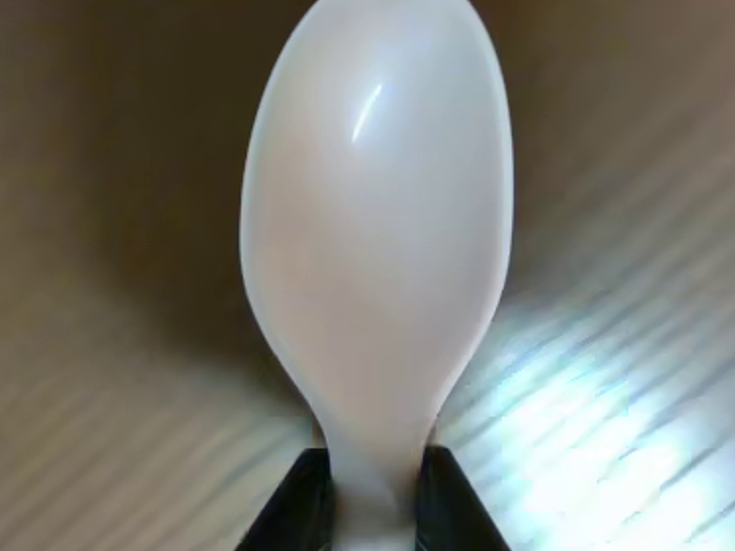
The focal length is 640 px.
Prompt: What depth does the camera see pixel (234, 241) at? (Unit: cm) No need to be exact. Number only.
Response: 9

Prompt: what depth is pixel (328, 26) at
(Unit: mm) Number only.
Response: 77

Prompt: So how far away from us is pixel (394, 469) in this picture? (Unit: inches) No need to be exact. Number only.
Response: 4

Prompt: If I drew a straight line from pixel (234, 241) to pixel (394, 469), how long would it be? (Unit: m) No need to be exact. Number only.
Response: 0.04

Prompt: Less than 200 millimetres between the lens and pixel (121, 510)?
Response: Yes.

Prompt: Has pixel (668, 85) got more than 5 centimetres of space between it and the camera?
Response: Yes.

